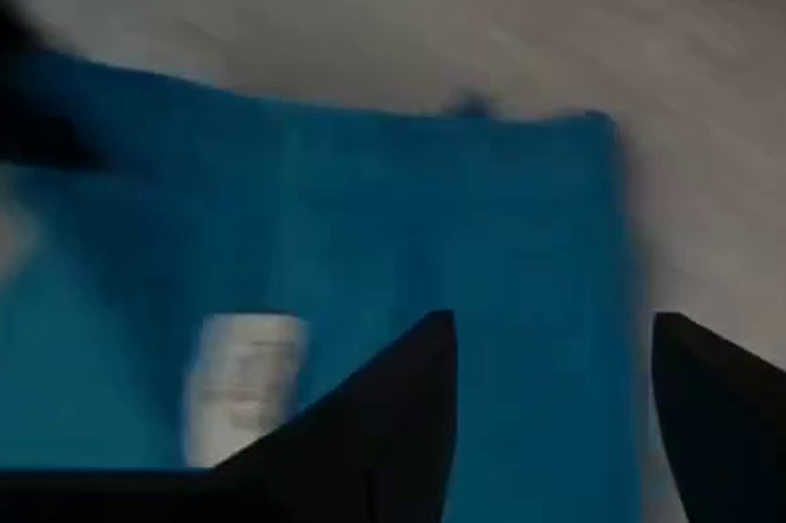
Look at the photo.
**whats the distance gripper tips -> the small white tag
I need it in inches.**
5.3

